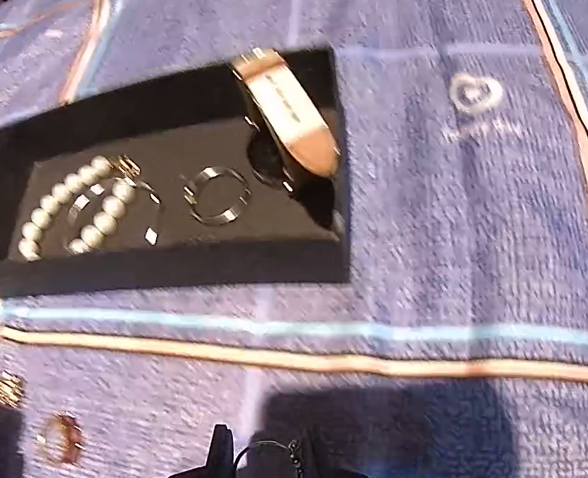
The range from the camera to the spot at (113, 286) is 19.0 cm.
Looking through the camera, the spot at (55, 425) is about 16.7 cm away.
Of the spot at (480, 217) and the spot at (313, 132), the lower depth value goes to the spot at (313, 132).
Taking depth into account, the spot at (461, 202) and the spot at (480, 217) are 1.1 cm apart.
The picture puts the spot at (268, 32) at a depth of 25.2 cm.
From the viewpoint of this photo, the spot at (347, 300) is 17.4 cm away.
